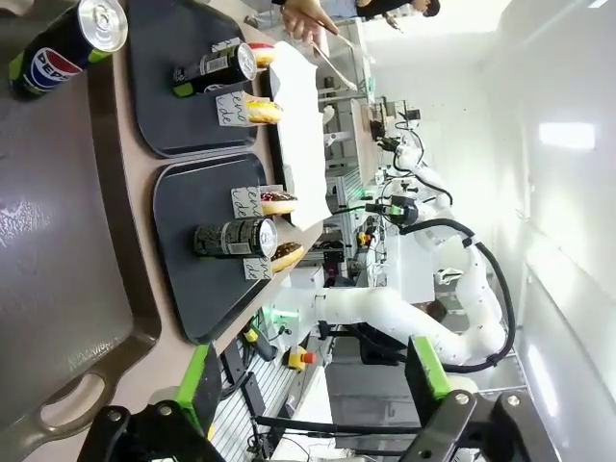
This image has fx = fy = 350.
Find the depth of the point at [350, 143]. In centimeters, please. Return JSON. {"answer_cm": 255.2}
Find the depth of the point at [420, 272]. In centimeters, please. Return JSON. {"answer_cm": 245.4}
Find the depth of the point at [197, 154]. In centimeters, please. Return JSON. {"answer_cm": 50.2}
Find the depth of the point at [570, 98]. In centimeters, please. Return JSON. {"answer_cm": 229.4}
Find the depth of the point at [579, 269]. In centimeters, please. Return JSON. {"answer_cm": 246.9}
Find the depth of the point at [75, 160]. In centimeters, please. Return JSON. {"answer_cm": 29.2}
